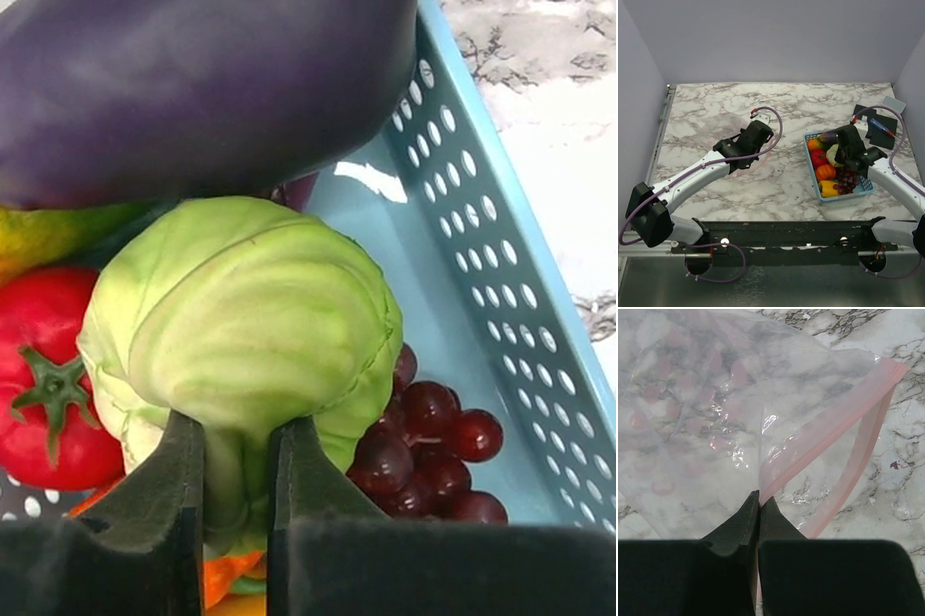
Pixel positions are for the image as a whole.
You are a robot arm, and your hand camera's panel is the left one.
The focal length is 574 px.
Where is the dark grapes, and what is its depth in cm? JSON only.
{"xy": [428, 449], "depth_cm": 21.7}
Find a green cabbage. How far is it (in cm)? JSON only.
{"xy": [241, 333], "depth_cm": 11.9}
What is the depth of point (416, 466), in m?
0.21
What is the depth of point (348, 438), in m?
0.14
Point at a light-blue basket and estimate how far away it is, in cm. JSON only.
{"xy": [496, 269], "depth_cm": 19.1}
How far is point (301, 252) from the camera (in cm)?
13.1
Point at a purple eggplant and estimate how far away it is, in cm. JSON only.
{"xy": [164, 84], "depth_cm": 13.0}
